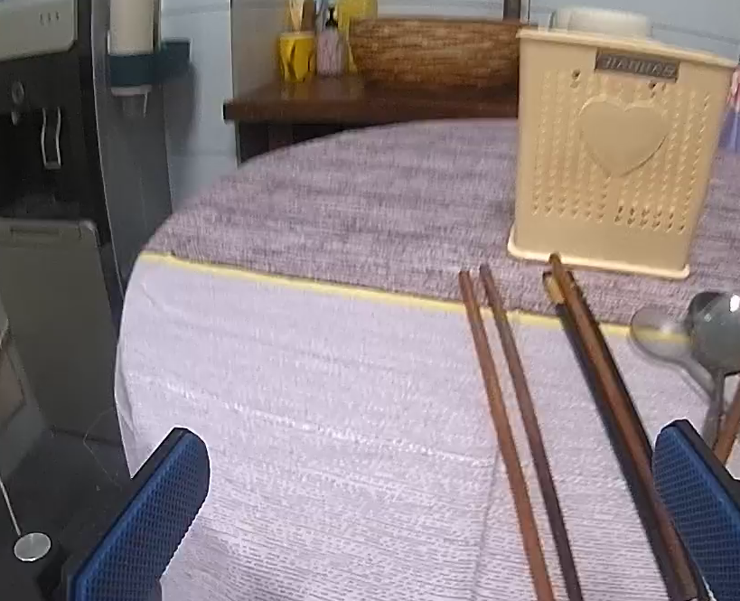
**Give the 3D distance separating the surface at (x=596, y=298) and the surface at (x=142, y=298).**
28.7cm

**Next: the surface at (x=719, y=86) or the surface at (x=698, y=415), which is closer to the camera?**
the surface at (x=698, y=415)

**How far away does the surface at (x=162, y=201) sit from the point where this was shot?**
111.4cm

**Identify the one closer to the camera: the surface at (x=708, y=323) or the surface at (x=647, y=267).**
the surface at (x=708, y=323)

